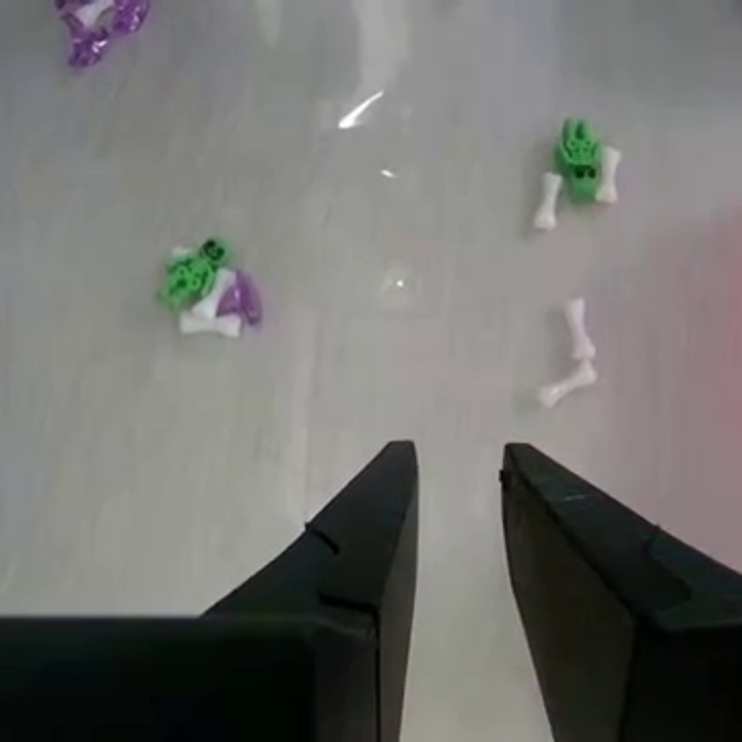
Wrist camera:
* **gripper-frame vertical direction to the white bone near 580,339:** down
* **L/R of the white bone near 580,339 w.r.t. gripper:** right
